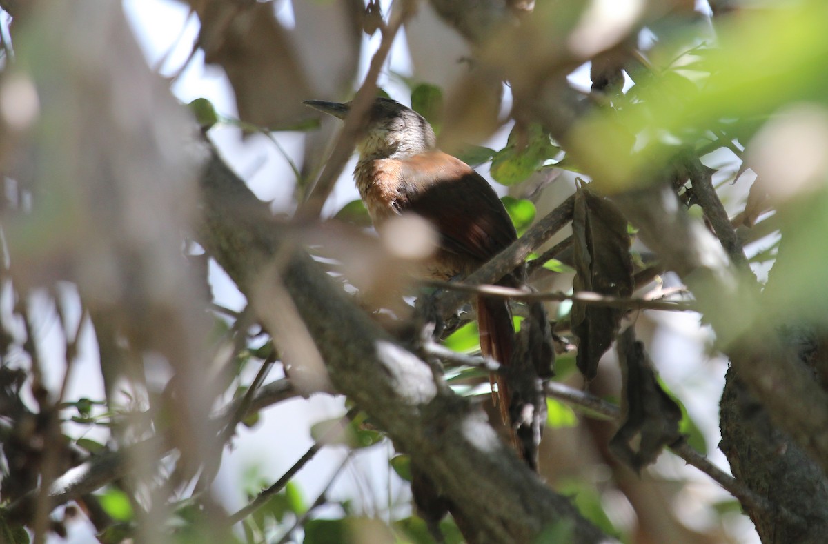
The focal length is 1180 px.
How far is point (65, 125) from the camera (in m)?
0.43
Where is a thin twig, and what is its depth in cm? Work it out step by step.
Location: (563, 297)
Opposite edges: (421, 282), (692, 309)
Span in the image = sqrt((692 - 421)^2 + (309 - 282)^2) = 272 px
Actual span: about 11.4 cm
Distance = focal length * actual span / span in the image = 1180 * 11.4 / 272 = 49.5 cm
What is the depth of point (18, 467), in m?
0.61
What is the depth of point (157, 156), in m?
0.44
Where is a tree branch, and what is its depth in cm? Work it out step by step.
Location: (385, 375)
Opposite edges: (203, 194), (597, 540)
Span in the image = sqrt((597 - 203)^2 + (540 - 194)^2) = 524 px
Actual span: about 20.3 cm
Distance = focal length * actual span / span in the image = 1180 * 20.3 / 524 = 45.7 cm
